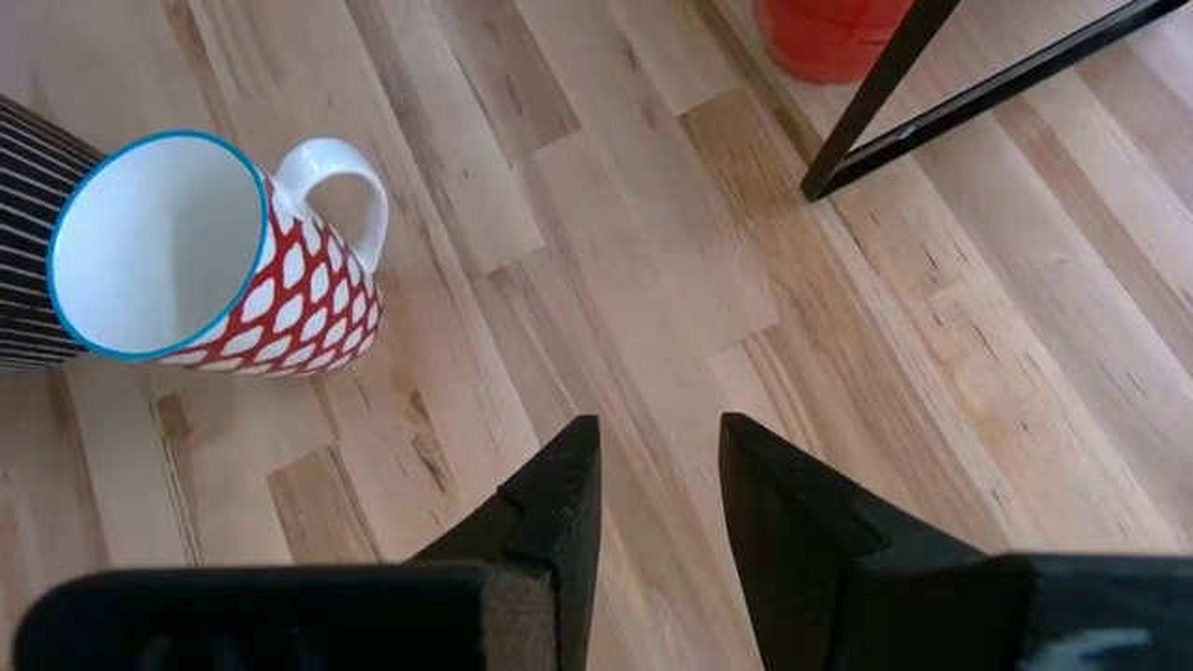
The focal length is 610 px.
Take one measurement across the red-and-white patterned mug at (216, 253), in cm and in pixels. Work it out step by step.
Physical size ≈ 8.2 cm
Edge pixels: (209, 370), (224, 141)
Size in pixels = √((224 - 209)² + (370 - 141)²) = 229 px
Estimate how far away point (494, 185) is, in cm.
31.6
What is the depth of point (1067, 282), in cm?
27.1
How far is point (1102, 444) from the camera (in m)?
0.255
